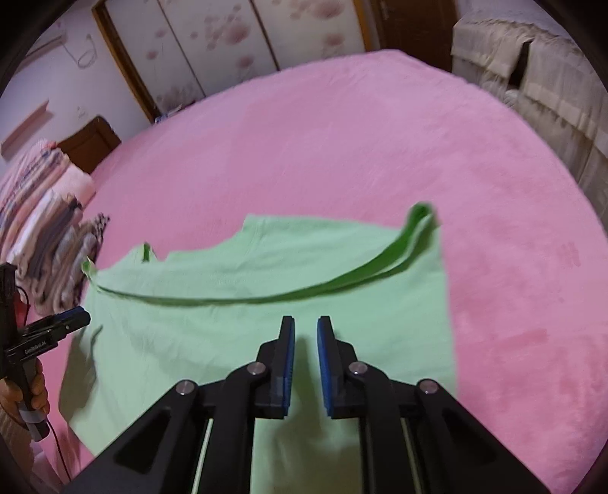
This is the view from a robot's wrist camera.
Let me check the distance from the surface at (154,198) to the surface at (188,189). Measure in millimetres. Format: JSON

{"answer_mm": 107}

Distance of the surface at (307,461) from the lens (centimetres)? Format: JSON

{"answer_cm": 9.8}

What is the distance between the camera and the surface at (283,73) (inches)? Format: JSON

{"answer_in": 31.0}

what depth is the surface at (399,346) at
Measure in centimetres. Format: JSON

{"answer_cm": 12.2}

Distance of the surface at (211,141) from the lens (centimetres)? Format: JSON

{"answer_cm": 43.1}

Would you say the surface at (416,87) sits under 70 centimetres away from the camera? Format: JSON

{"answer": true}

